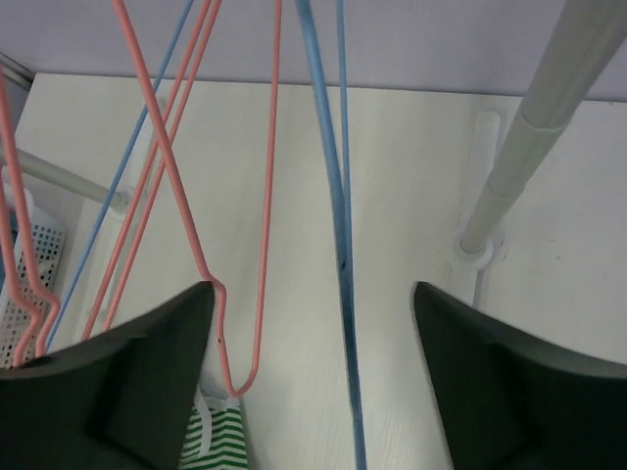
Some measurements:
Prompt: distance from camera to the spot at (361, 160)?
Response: About 0.549 metres.

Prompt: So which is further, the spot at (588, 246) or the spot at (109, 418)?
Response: The spot at (588, 246).

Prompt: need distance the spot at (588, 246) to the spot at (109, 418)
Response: About 0.531 metres.

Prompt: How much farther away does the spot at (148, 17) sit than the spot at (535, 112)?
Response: About 0.354 metres.

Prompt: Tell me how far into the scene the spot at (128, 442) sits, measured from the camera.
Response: About 0.082 metres.

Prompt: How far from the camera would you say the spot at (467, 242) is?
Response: About 0.408 metres.

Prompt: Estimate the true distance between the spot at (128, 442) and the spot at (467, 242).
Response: About 0.385 metres.

